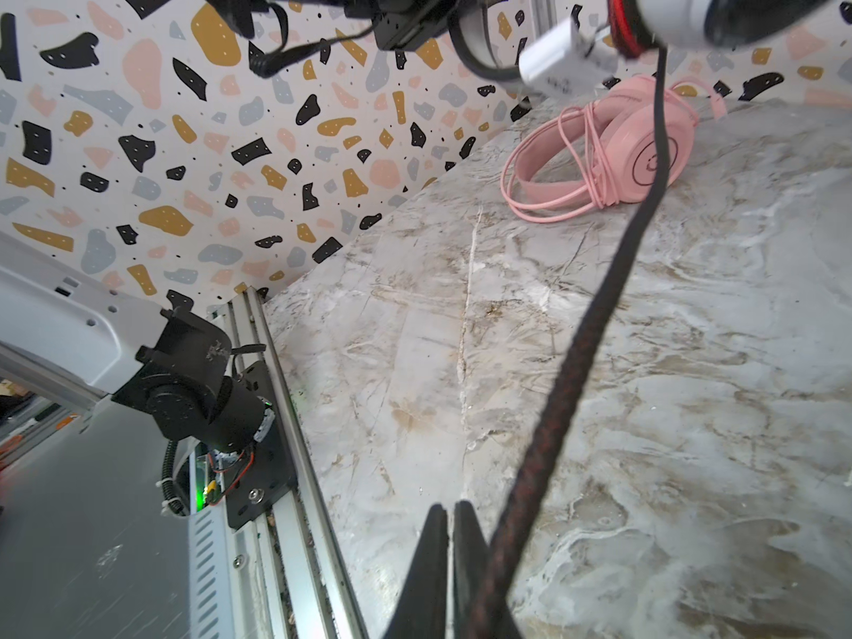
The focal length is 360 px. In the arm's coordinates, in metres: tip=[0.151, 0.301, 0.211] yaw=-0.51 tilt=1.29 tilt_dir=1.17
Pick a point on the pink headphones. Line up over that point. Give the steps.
Pink headphones: at (616, 121)
Where the gripper would land: (552, 629)
Gap right in the picture ≈ 0.167 m
Gap up in the picture ≈ 0.390 m
Picture right, in the arm's axes = (cos(yaw), sin(yaw)) = (cos(-0.51), sin(-0.51)) = (0.873, -0.488)
Picture up, in the arm's axes = (-sin(yaw), cos(yaw)) = (0.488, 0.873)
Move = gap right · picture right + gap up · picture up = 0.167 · (0.873, -0.488) + 0.390 · (0.488, 0.873) = (0.336, 0.259) m
Target = tip + move = (0.151, 0.301) + (0.336, 0.259) = (0.487, 0.560) m
Distance to move = √(0.336² + 0.259²) = 0.424 m
Lined up before moving (within 0.02 m)? 0.424 ≥ 0.02, so no
